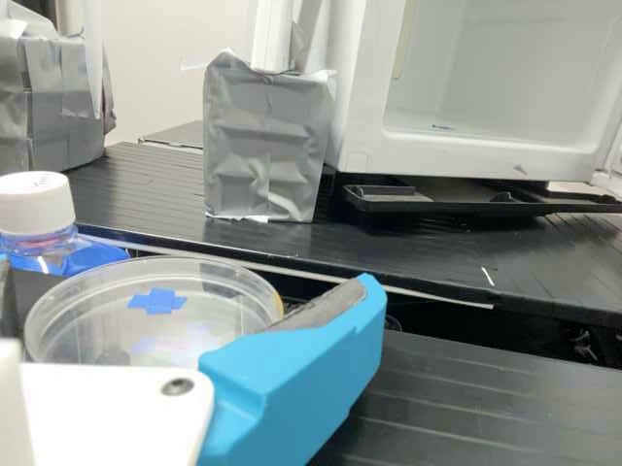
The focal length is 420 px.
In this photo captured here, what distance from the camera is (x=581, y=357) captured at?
0.496 metres

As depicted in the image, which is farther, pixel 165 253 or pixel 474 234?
pixel 474 234

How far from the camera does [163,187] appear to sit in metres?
0.391

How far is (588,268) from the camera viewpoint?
0.325 m

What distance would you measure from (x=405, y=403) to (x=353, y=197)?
192 mm

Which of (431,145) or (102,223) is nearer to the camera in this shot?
(102,223)

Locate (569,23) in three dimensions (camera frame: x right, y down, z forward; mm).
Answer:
(281, -232, 475)

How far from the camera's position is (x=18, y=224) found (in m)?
0.224

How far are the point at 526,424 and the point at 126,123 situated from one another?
3.885 feet

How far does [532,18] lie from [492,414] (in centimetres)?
51.9

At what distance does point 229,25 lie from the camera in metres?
1.019

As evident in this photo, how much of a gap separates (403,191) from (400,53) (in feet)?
1.107

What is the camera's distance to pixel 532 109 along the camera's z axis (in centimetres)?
51.9

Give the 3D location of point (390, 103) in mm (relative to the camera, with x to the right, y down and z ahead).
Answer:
(115, -198, 650)

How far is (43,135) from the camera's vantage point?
360 mm

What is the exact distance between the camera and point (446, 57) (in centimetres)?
63.5

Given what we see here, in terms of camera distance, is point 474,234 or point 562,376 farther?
point 474,234
